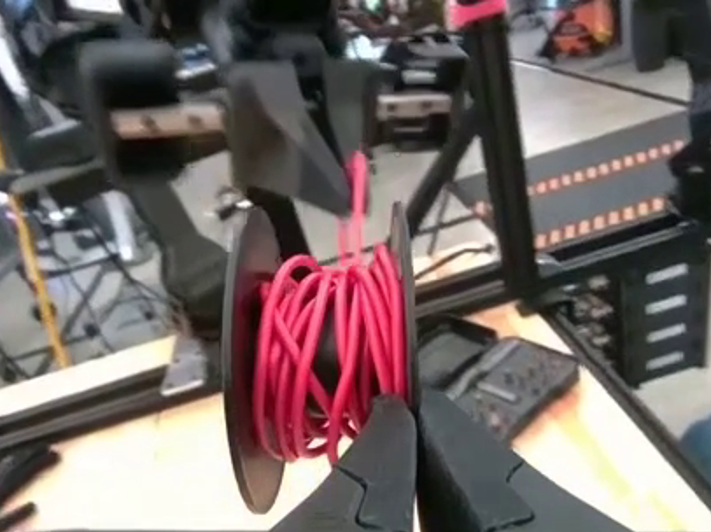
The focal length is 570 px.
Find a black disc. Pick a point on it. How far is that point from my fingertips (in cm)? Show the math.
Where the fingertips would meet: at (416, 420), depth: about 11.0 cm
Black disc: at (256, 252), depth: about 13.4 cm
Ahead = object depth - fingertip depth = 13.4 - 11.0 = 2.4 cm
Right of the fingertips: about -3.5 cm
Down from the fingertips: about -3.5 cm
Distance = sqrt(ahead^2 + right^2 + down^2) = sqrt(2.4^2 + (-3.5)^2 + (-3.5)^2) = 5.5 cm
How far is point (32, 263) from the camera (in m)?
1.077
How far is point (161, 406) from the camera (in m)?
0.689
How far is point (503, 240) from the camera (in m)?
0.650
